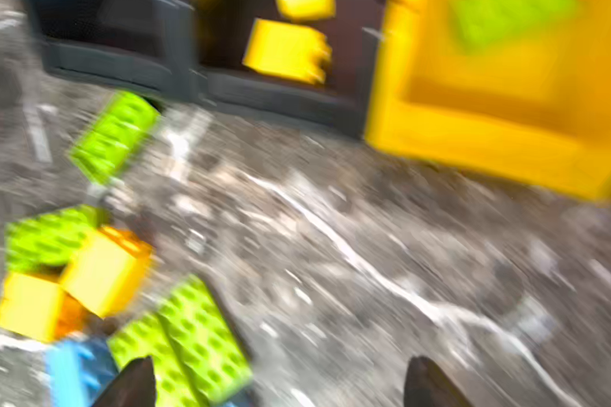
> Should someone behind the camera, looking the same way, grab the blue brick seen at (82, 368) with their left or right hand to avoid reaching across their body?
A) left B) right
A)
> Turn the picture a full 360 degrees. Is the blue brick seen at (82, 368) now to the left or right of the green brick seen at (202, 337)?
A) left B) right
A)
> Which direction, left or right, do you sweep the green brick seen at (202, 337) to get it farther from the gripper, as the camera sees it?
A) left B) right
A)
